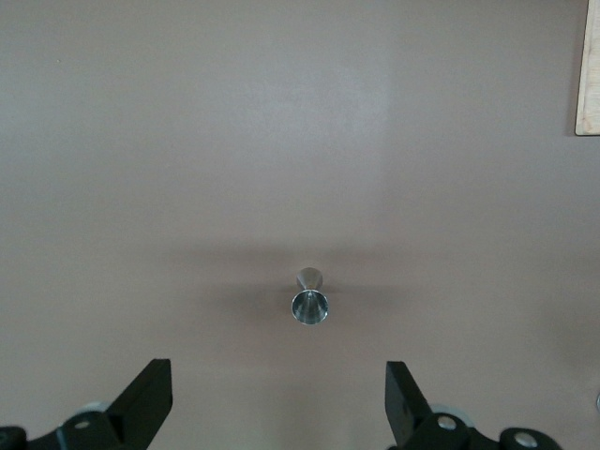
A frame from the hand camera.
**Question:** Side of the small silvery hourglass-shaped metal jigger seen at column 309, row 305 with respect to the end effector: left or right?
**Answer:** right

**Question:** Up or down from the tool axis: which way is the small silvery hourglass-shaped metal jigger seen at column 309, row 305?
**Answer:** down

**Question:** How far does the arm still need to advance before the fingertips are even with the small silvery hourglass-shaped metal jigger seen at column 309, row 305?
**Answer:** 30.1 centimeters

